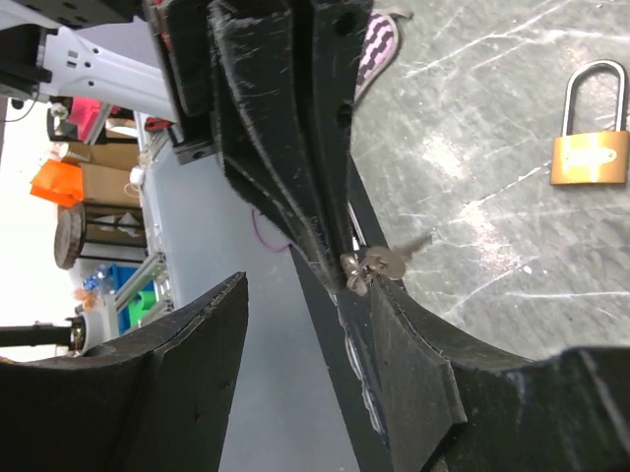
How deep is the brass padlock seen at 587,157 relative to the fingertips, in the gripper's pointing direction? 18.9 cm.
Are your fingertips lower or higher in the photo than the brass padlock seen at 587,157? Lower.
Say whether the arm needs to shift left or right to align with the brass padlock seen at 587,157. Right.
